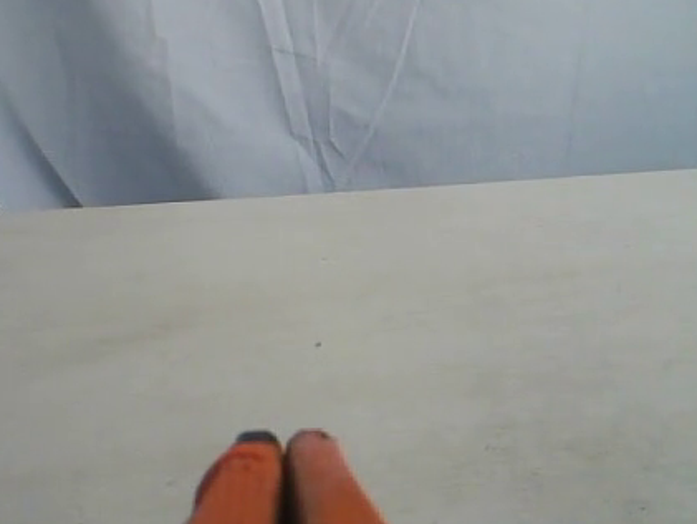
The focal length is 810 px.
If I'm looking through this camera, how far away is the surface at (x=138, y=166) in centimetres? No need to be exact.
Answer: 78
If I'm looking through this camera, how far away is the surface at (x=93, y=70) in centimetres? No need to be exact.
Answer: 73
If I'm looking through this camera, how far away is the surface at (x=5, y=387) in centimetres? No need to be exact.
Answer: 45
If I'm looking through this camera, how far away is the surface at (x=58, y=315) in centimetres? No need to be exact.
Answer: 51
